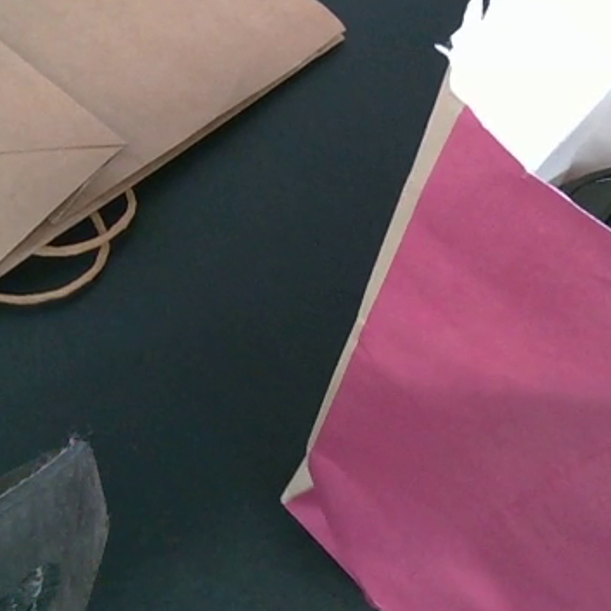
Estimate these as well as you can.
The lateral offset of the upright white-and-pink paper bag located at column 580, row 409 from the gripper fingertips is 3cm to the right.
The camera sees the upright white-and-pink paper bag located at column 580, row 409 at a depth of 12cm.
